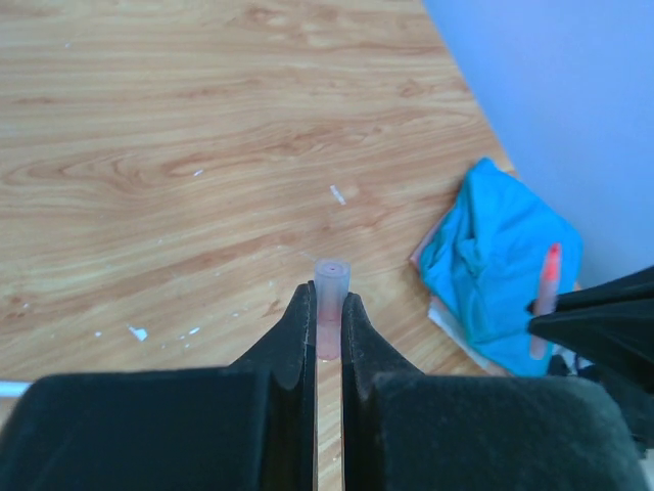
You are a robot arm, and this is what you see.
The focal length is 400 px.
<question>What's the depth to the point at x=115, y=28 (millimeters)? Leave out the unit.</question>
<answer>395</answer>
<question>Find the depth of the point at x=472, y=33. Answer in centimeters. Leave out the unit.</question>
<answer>72.5</answer>
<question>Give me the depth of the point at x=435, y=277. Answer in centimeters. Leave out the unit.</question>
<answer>44.5</answer>
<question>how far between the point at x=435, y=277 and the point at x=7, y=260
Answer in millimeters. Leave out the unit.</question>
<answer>385</answer>
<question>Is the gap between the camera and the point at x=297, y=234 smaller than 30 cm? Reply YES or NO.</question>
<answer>NO</answer>
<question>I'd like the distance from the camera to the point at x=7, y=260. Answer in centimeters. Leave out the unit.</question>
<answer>28.6</answer>
